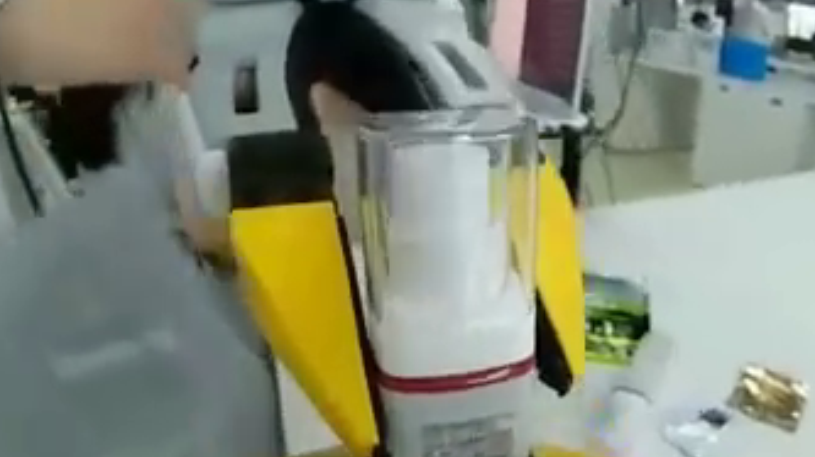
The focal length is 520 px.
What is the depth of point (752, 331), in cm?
43.5
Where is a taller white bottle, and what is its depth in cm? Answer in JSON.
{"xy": [449, 182], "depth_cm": 7.7}
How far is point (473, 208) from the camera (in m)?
0.08
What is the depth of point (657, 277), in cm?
54.2
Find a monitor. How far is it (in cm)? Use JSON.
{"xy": [542, 15], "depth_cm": 72.6}
